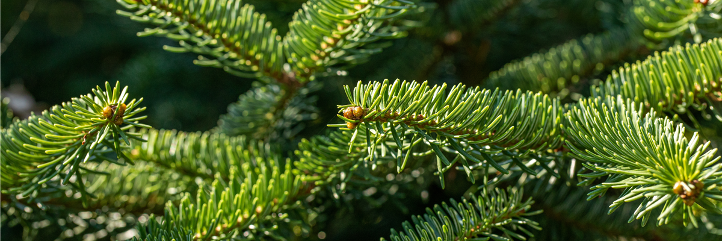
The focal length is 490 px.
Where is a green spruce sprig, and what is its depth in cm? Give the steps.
Pixel: (455, 124)
Endpoints: (342, 111), (561, 137)
Apparent size = √((561 − 342)² + (137 − 111)²) = 221 px
Physical size ≈ 10.5 cm
Depth = focal length × physical size ÷ apparent size = 490 × 10.5 ÷ 221 = 23.3 cm
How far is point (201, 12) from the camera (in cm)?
29.5
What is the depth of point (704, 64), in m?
0.261
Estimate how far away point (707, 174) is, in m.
0.186
